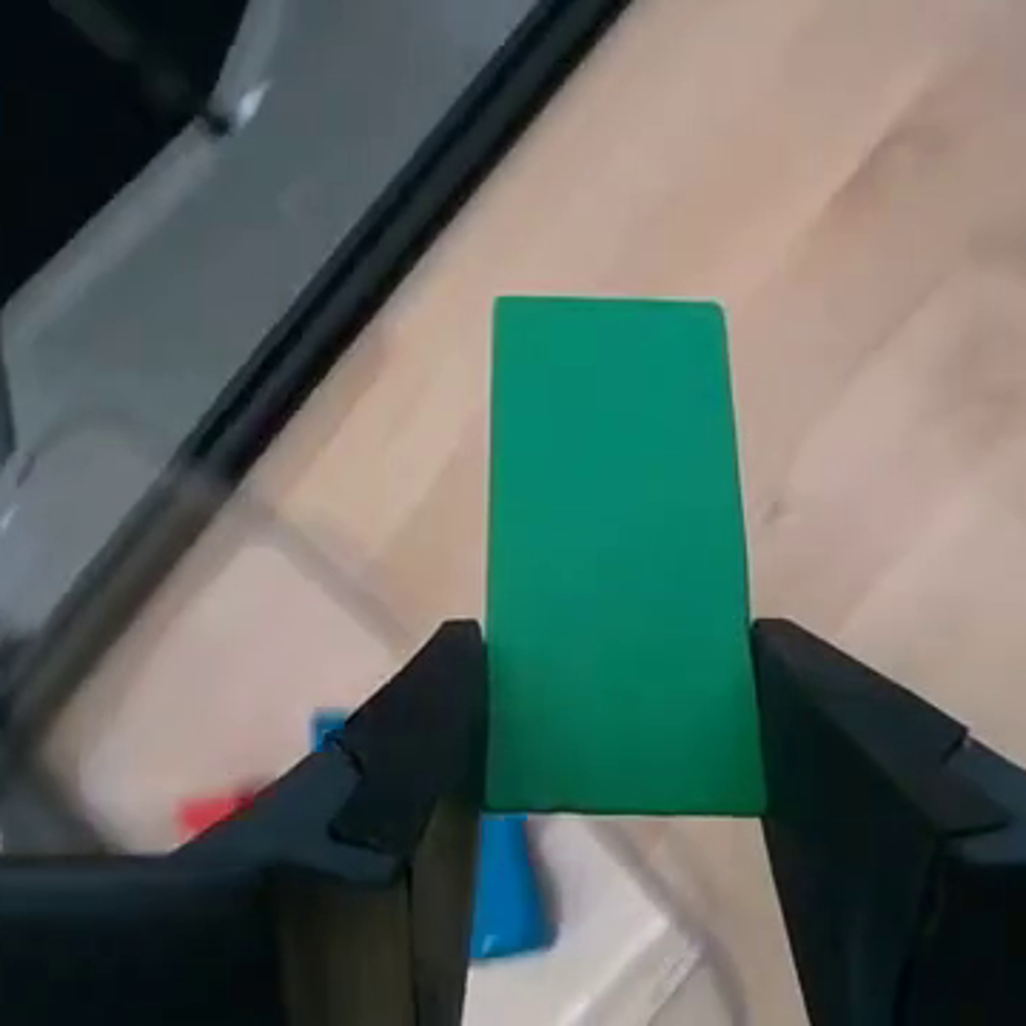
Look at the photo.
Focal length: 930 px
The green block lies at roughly 10.1 cm from the camera.
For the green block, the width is 2.8 cm.
